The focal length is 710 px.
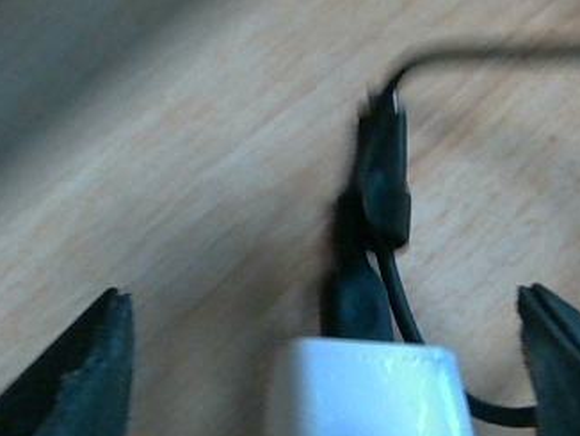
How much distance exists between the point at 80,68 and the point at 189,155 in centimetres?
4.9

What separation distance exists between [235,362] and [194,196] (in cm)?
4.8

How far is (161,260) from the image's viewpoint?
192mm

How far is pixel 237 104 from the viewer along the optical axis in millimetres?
211

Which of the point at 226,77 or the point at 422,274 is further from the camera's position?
the point at 226,77

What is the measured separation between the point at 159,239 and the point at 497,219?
0.091m

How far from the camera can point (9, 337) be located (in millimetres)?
185

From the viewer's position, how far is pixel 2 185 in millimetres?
202

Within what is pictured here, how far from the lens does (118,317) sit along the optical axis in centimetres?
9.2

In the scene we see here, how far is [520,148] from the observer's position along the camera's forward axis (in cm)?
20.1

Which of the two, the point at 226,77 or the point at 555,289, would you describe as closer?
the point at 555,289

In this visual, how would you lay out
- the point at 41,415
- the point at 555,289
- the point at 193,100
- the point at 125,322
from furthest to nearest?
1. the point at 193,100
2. the point at 555,289
3. the point at 125,322
4. the point at 41,415

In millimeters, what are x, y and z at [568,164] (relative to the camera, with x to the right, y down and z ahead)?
(76, -15, 199)

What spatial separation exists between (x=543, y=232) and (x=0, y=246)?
14.8cm

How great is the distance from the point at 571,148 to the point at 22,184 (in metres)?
0.157

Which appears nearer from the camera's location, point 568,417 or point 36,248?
point 568,417

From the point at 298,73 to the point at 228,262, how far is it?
63mm

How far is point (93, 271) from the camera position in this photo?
0.627 ft

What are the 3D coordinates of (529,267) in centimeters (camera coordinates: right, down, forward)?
(6.1, 1.3, 18.8)

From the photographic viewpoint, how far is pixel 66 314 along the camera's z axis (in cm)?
18.6

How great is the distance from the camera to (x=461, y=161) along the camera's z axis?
20.0 centimetres

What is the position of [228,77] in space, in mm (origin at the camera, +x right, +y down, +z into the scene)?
(-19, -43, 215)

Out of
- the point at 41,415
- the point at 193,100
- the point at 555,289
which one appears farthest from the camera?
the point at 193,100
